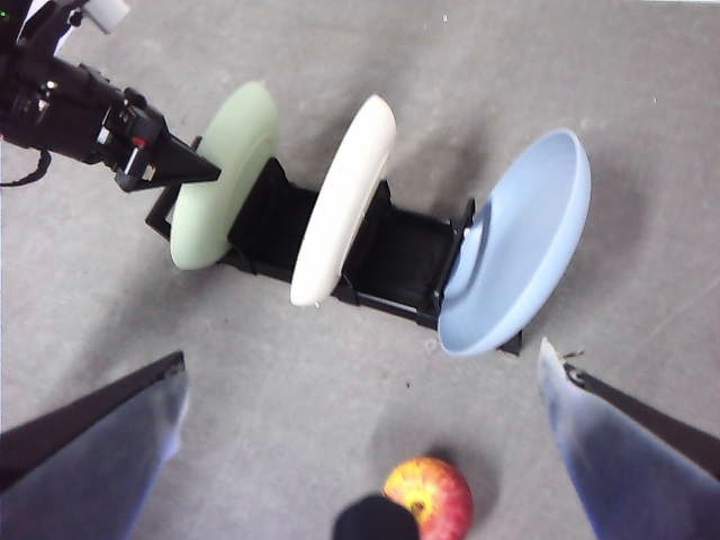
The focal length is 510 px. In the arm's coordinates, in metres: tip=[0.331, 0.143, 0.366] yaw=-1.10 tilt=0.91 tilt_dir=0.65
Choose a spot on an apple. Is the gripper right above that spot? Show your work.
Apple: pixel (430, 495)
Spot straight below the gripper: (447, 489)
Offset right in the image ~ -0.012 m
Offset up in the image ~ -0.004 m
Image right, in the arm's axes = (cos(yaw), sin(yaw)) = (cos(-1.10), sin(-1.10)) = (0.454, -0.891)
Image up, in the arm's axes = (-sin(yaw), cos(yaw)) = (0.891, 0.454)
Move = offset right * image right + offset up * image up = -0.012 * (0.454, -0.891) + (-0.004) * (0.891, 0.454) = (-0.009, 0.009) m
Target = tip + move = (0.331, 0.143) + (-0.009, 0.009) = (0.322, 0.152) m
Distance to move = sqrt((-0.009)**2 + 0.009**2) = 0.013 m
Lined up (within 0.02 m)? 0.013 < 0.02, so yes
